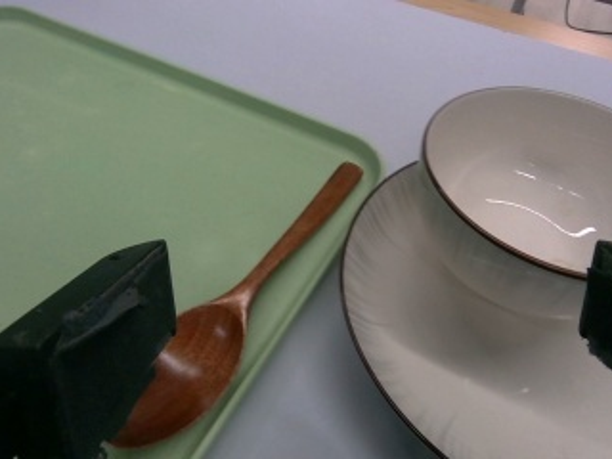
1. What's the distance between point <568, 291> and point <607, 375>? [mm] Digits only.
73
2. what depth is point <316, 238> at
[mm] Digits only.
227
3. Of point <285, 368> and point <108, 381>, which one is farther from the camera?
point <285, 368>
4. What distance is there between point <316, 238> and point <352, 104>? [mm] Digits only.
133
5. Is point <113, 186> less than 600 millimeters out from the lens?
yes
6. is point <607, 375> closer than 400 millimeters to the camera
yes
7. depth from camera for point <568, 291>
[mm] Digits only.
134
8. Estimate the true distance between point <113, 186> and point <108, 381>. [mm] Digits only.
207
